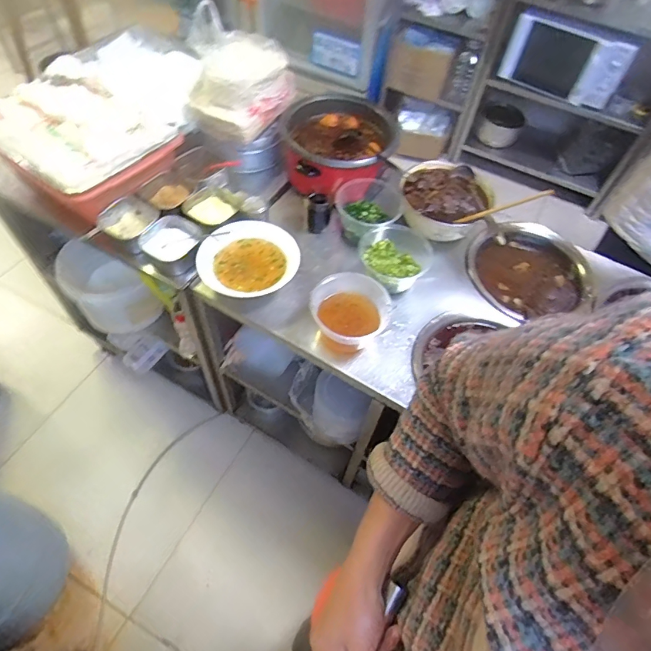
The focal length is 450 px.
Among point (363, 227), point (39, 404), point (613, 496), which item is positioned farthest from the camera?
point (39, 404)

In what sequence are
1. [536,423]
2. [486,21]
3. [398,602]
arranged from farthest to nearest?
[486,21]
[398,602]
[536,423]

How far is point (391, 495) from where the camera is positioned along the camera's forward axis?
0.413 m

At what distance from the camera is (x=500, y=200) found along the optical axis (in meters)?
2.299

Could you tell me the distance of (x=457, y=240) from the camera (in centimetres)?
96.5

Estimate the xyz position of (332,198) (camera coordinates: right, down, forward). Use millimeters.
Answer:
(16, -269, 950)

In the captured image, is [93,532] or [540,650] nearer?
[540,650]

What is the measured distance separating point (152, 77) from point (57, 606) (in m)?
1.372

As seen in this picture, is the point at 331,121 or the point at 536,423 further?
the point at 331,121

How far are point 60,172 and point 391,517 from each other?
2.818 ft

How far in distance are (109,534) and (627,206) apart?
1650mm

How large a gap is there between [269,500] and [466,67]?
195.2 centimetres

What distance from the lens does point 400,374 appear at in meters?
0.798

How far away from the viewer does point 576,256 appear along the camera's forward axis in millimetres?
960

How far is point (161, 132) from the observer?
3.071ft

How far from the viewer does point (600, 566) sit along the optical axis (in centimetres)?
16.5

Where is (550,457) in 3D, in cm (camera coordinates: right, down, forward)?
(9.3, 5.4, 18.4)

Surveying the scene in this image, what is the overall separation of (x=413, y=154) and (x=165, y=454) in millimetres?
1836

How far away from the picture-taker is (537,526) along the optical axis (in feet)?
0.671

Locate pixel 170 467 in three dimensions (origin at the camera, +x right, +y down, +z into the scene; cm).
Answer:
(-50.5, 46.3, 145.0)

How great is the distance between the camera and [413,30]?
75.72 inches

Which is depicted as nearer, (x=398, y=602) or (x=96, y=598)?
(x=398, y=602)

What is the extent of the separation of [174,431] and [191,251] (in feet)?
2.828
